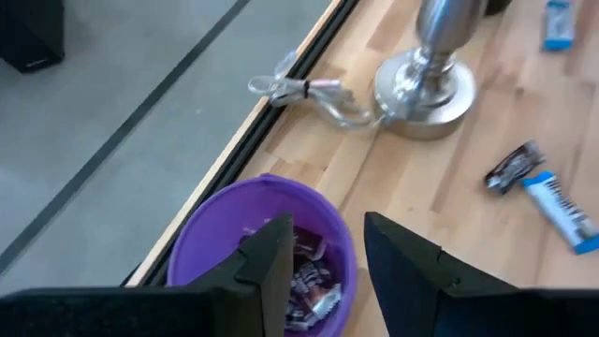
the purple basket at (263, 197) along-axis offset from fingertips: 0.16 m.
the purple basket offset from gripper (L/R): 0.05 m to the left.
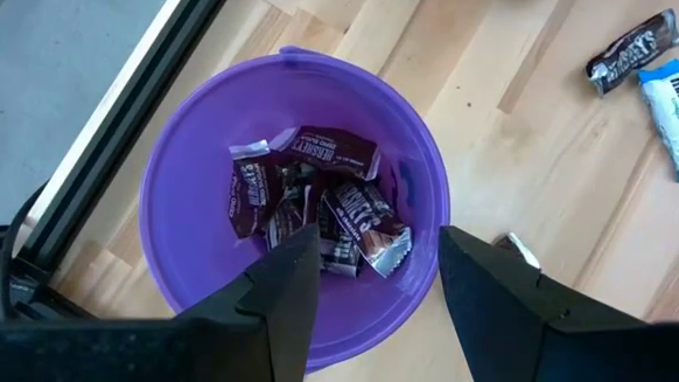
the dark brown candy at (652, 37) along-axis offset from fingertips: 0.21 m.
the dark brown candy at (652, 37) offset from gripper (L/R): 0.22 m to the right.
